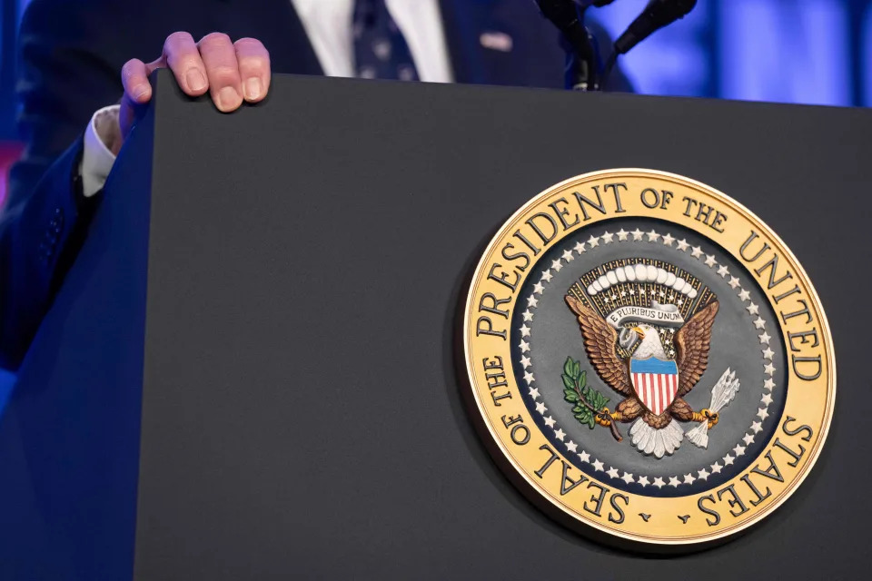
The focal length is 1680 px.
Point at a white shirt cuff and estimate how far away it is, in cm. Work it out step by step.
Location: (99, 149)
Opposite edges: (87, 196), (110, 105)
Span in pixels = sqrt((110 - 87)**2 + (196 - 105)**2) = 94 px
Real span ~ 6.7 cm
Depth = focal length * real span / span in pixels = 1680 * 6.7 / 94 = 119.7 cm
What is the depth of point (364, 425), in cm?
103.2
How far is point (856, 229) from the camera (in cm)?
115.4
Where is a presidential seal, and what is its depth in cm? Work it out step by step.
Location: (649, 357)
Opposite edges: (518, 212), (779, 504)
Span in pixels = sqrt((779 - 518)**2 + (504 - 212)**2) = 392 px
Real span ~ 24.7 cm
Depth = focal length * real span / span in pixels = 1680 * 24.7 / 392 = 105.9 cm
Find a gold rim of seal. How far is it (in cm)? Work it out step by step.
Location: (534, 429)
Opposite edges: (515, 211), (790, 495)
Span in pixels = sqrt((790 - 515)**2 + (495 - 211)**2) = 395 px
Real span ~ 25.2 cm
Depth = focal length * real span / span in pixels = 1680 * 25.2 / 395 = 107.2 cm
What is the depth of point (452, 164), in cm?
108.0
